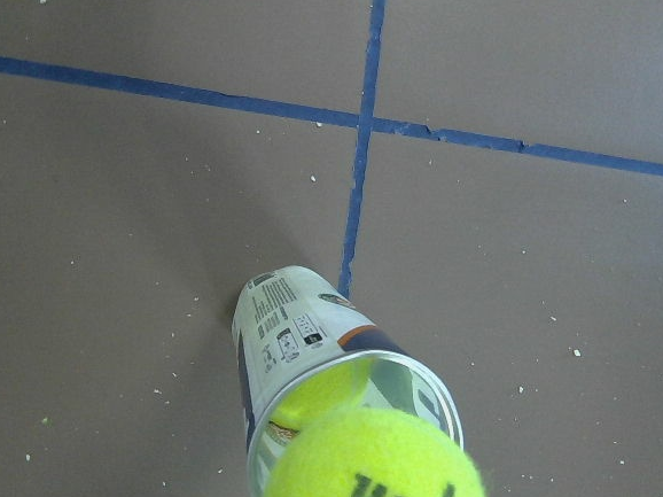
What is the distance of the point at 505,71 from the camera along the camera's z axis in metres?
0.396

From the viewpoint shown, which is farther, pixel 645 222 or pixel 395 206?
pixel 645 222

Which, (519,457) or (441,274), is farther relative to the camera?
(519,457)

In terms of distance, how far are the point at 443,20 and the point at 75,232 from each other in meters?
0.293

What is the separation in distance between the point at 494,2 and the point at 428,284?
21.3 cm

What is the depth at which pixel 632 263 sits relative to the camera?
0.442 meters

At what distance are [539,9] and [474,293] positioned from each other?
21.9cm

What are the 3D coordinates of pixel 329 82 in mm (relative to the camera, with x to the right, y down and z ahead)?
(-1, -116, 371)

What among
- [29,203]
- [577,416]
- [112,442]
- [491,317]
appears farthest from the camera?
[577,416]

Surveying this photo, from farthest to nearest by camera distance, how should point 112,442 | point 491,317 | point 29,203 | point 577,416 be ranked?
point 577,416, point 491,317, point 112,442, point 29,203

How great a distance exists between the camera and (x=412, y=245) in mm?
399

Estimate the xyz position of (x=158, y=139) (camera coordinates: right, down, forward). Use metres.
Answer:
(-0.114, -0.072, 0.353)

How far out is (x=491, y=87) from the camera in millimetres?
395

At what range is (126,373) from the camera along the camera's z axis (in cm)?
36.9

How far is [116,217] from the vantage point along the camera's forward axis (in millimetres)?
354

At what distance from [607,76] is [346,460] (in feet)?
1.308

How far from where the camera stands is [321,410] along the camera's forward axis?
207 mm

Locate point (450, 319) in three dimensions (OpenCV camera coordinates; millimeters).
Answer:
(92, 55, 414)

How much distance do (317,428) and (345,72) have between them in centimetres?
28.3

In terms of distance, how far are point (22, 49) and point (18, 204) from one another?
9.6 cm

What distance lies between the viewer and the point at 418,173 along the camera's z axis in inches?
15.46

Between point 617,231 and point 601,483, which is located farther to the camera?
point 601,483

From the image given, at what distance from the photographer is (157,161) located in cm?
35.4
